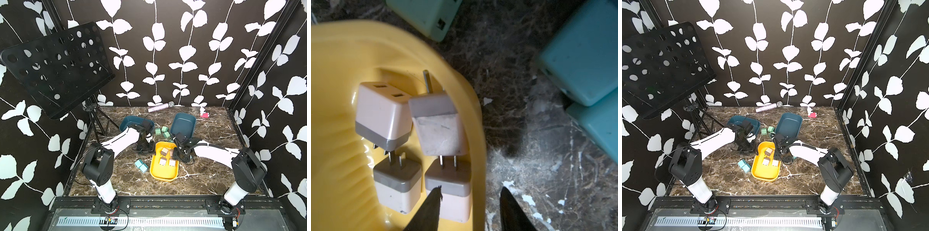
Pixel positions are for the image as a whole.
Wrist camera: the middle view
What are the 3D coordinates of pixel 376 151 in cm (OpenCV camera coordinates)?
(-10.0, 3.8, 15.0)

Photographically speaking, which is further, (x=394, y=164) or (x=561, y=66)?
(x=394, y=164)

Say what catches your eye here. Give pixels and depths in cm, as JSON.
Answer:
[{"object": "beige plug", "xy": [454, 202], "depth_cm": 10.2}, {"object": "green plug", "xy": [424, 14], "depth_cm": 8.0}]

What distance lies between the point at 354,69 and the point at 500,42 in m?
0.120

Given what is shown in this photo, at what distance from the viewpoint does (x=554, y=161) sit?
0.353 ft

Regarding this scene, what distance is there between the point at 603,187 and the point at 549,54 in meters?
0.116

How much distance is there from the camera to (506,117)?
4.28 inches

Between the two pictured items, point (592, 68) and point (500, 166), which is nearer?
point (592, 68)

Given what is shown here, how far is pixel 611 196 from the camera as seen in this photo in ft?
0.336

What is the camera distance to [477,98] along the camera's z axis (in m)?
0.110

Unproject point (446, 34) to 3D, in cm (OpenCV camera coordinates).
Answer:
(-1.4, -6.0, 10.4)

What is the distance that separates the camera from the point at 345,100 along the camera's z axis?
12.8 centimetres

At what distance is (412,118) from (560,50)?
3.70 inches

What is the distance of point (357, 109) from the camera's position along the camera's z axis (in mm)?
108

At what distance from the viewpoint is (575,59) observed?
6.5cm

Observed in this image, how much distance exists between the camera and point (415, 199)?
0.126m

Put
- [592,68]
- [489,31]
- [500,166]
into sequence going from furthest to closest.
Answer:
1. [500,166]
2. [489,31]
3. [592,68]

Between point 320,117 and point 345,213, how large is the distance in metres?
0.094
